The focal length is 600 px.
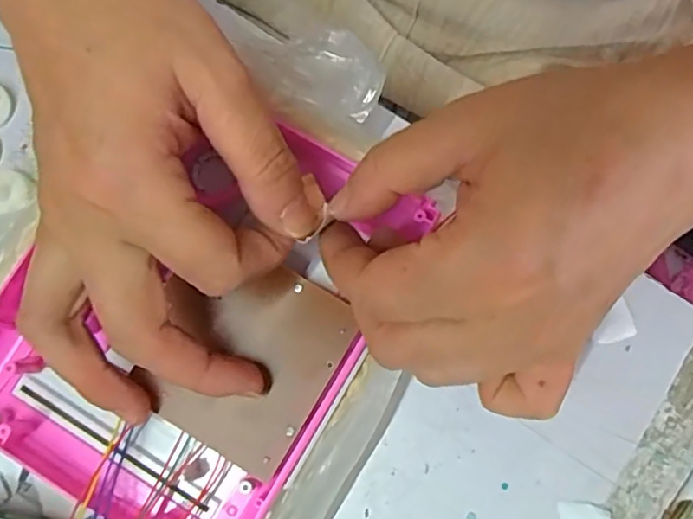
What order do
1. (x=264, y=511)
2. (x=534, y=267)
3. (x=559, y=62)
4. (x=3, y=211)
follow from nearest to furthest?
(x=534, y=267) < (x=264, y=511) < (x=3, y=211) < (x=559, y=62)

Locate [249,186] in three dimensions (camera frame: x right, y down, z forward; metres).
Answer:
(-0.031, -0.024, 0.195)

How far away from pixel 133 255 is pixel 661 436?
221 millimetres

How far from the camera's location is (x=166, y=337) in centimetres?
20.0

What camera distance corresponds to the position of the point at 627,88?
16.5 cm

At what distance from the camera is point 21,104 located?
0.303m

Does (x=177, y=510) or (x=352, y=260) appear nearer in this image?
(x=352, y=260)

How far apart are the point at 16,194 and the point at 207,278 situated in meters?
0.154

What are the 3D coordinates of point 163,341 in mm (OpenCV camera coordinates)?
(-60, 27, 199)

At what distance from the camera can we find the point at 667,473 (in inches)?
9.76

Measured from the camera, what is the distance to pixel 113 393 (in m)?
0.217

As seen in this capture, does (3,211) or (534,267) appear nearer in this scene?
(534,267)

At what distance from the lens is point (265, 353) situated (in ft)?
0.758

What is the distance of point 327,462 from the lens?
23.2 cm

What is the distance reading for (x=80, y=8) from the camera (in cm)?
17.7

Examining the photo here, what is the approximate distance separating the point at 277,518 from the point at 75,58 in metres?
0.169

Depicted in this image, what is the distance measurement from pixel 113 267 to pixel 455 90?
0.234 metres

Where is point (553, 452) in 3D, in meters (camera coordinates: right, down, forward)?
(0.088, 0.082, 0.253)

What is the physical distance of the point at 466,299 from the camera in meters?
0.163

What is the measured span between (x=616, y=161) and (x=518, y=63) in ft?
0.728

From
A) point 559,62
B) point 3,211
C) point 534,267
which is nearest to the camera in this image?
point 534,267

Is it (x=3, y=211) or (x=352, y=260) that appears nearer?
(x=352, y=260)

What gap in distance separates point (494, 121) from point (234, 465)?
0.526 ft
